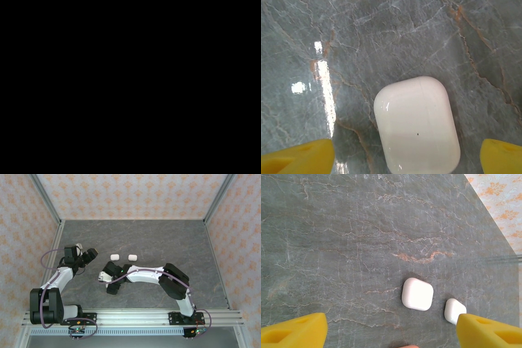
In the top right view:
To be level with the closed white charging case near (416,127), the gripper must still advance 0.4 inches.
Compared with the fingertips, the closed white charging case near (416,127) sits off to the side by 0.2 inches right.
